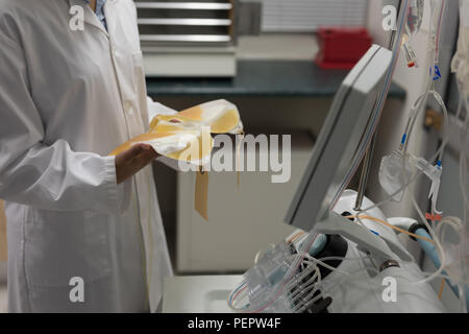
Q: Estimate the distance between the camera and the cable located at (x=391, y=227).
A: 1.61 m
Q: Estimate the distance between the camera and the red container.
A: 3.01 m
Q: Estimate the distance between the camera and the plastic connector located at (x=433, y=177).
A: 1.49 m
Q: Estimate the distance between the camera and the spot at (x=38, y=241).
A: 1.85 m
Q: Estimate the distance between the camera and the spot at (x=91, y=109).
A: 1.77 m
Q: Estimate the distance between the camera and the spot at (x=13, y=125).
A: 1.67 m
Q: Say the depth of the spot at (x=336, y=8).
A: 3.18 m
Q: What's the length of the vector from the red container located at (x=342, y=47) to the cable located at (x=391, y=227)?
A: 1.50 m
